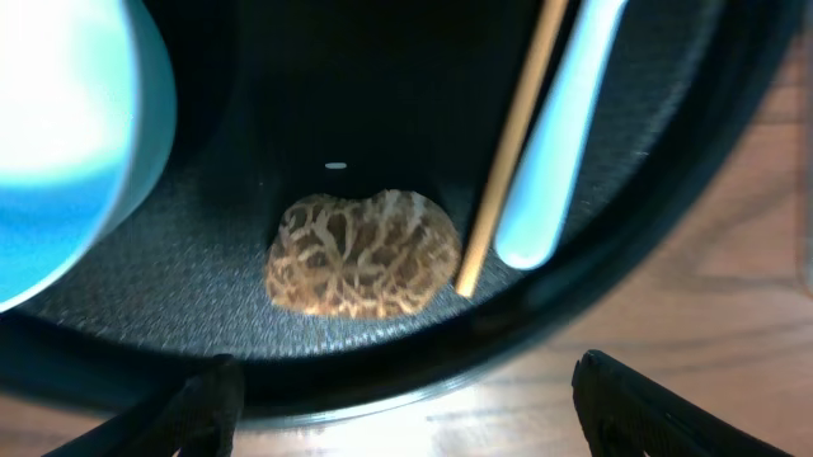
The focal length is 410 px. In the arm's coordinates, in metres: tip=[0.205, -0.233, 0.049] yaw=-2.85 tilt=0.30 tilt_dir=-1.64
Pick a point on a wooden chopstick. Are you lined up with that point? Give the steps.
Wooden chopstick: at (498, 191)
Spot straight below the gripper: (394, 316)
Offset right in the picture ≈ 0.037 m
Offset up in the picture ≈ 0.038 m
Picture right, in the arm's axes = (cos(yaw), sin(yaw)) = (cos(-2.85), sin(-2.85)) = (-0.958, -0.287)
Picture up, in the arm's axes = (-sin(yaw), cos(yaw)) = (0.287, -0.958)
Move = offset right × picture right + offset up × picture up = 0.037 × (-0.958, -0.287) + 0.038 × (0.287, -0.958) = (-0.025, -0.047) m
New position = tip + move = (0.205, -0.233) + (-0.025, -0.047) = (0.180, -0.280) m
Length of the move = √((-0.025)² + (-0.047)²) = 0.053 m
Lined up (within 0.02 m)? 0.053 ≥ 0.02, so no
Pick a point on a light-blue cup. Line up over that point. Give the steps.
Light-blue cup: at (89, 102)
Spot straight below the gripper: (394, 316)
Offset right in the picture ≈ -0.093 m
Offset up in the picture ≈ 0.065 m
Picture right, in the arm's axes = (cos(yaw), sin(yaw)) = (cos(-2.85), sin(-2.85)) = (-0.958, -0.287)
Picture up, in the arm's axes = (-sin(yaw), cos(yaw)) = (0.287, -0.958)
Move = offset right × picture right + offset up × picture up = -0.093 × (-0.958, -0.287) + 0.065 × (0.287, -0.958) = (0.108, -0.036) m
New position = tip + move = (0.205, -0.233) + (0.108, -0.036) = (0.313, -0.269) m
Length of the move = √(0.108² + (-0.036)²) = 0.114 m
Lined up to begin with (within 0.02 m)? 0.114 ≥ 0.02, so no
